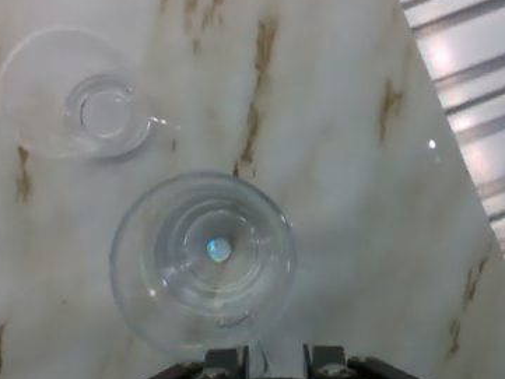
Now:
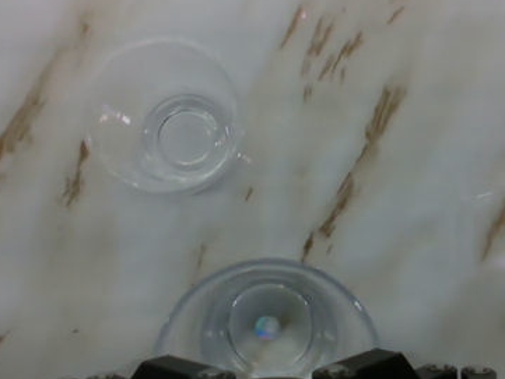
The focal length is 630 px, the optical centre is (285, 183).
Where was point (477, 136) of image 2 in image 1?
[348, 40]
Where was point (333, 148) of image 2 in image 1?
[232, 86]
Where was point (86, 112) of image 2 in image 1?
[14, 118]
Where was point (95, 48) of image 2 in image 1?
[5, 61]
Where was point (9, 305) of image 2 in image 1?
[1, 297]
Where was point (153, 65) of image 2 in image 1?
[57, 61]
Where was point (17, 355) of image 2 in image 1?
[21, 335]
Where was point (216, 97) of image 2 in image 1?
[119, 72]
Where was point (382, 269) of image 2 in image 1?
[302, 174]
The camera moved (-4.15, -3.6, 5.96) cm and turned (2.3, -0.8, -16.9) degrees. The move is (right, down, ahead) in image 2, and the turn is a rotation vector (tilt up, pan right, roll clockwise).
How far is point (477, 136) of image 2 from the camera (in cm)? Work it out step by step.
In image 1: (348, 40)
Lens distortion: small
With the camera's turn undone = (348, 40) rotated by (-2.3, 0.8, 16.9) degrees = (391, 91)
Shift in x = 391 − 477 = -86 px
Pixels from centre = 391 − 285 = 106 px
Depth = (focal length × move right − pixels from centre × move ahead) / shift = (630 × (-4.15) − 106 × 5.96) / (-86) = (-2614.5 − 631.76) / (-86) = -3246.26 / (-86) = 37.7 cm
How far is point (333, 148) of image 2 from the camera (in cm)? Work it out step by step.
In image 1: (232, 86)
Lens distortion: small
With the camera's turn undone = (232, 86) rotated by (-2.3, 0.8, 16.9) degrees = (268, 102)
Shift in x = 268 − 333 = -65 px
Pixels from centre = 268 − 285 = -17 px
Depth = (focal length × move right − pixels from centre × move ahead) / shift = (630 × (-4.15) − (-17) × 5.96) / (-65) = (-2614.5 − (-101.32)) / (-65) = -2513.18 / (-65) = 38.7 cm
